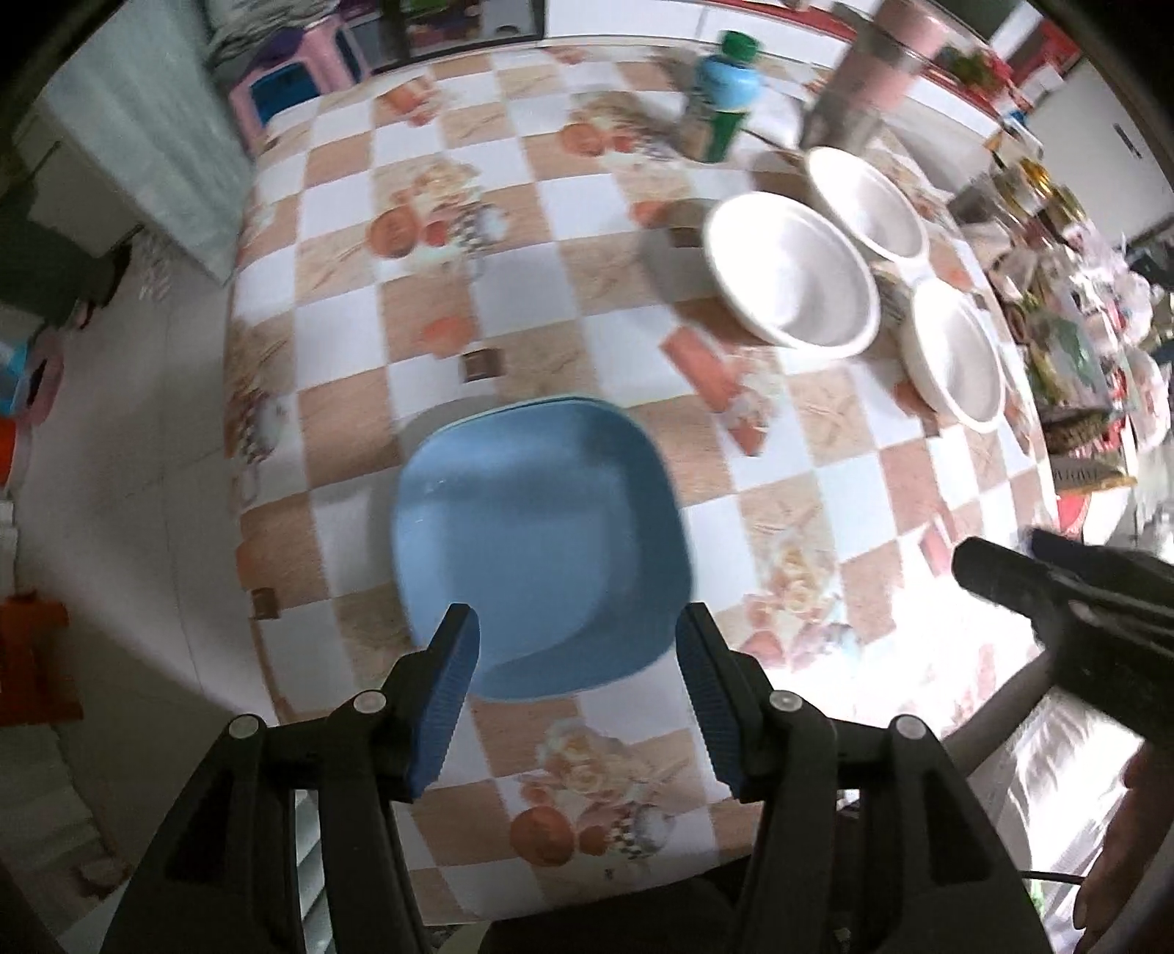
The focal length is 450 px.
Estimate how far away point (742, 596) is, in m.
0.26
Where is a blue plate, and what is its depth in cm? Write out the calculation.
Position in the image: (540, 514)
Edges: (501, 408), (576, 691)
Size in pixels = √((576 - 501)² + (691 - 408)²) = 293 px
Physical size ≈ 14.4 cm
Distance from the camera = focal length × physical size / size in pixels = 450 × 14.4 / 293 = 22.1 cm
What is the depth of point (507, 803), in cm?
23.1
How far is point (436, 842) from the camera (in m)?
0.22
